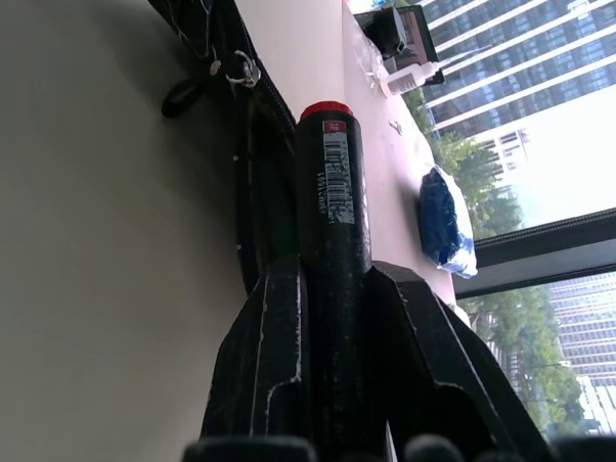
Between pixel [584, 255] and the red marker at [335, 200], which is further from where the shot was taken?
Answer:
pixel [584, 255]
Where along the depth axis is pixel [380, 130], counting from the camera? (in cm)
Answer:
55.8
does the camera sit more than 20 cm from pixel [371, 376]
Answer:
no
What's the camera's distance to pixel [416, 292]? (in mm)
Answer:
75
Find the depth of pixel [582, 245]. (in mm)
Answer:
987
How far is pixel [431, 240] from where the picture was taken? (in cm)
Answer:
52.3
